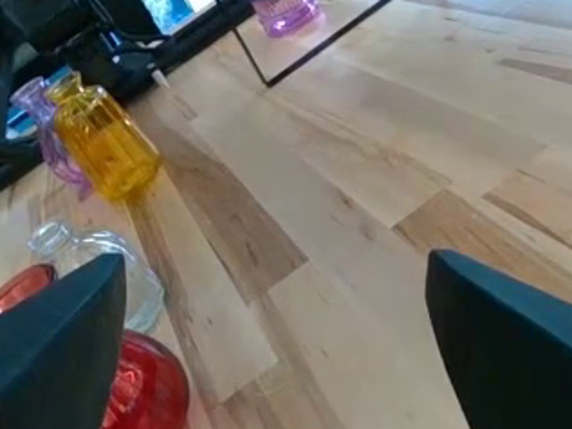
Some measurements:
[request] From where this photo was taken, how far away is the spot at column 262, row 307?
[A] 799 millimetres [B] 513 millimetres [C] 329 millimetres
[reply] C
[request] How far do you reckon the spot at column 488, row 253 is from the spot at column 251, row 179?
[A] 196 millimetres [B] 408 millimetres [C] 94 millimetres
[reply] A
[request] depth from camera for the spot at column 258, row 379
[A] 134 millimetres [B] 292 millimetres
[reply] B
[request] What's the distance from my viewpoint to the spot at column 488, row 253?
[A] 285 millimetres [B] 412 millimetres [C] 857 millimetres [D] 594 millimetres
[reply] A
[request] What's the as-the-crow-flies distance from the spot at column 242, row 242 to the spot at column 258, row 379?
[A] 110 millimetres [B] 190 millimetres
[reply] A
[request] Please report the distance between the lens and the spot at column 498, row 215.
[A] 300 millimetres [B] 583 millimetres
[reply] A
